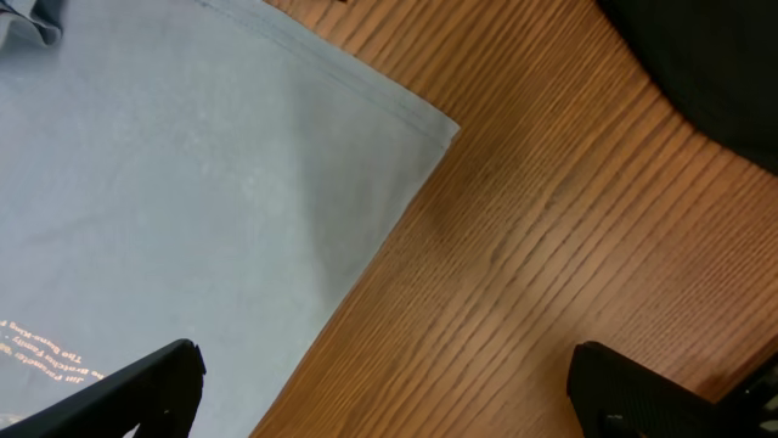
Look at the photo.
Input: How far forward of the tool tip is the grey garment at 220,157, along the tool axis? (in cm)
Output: 14.6cm.
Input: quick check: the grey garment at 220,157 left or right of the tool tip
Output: Left.
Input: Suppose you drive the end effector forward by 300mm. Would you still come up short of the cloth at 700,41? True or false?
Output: False.
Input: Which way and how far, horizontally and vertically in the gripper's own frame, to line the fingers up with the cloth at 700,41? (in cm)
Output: Right 16.6cm, then up 7.0cm.
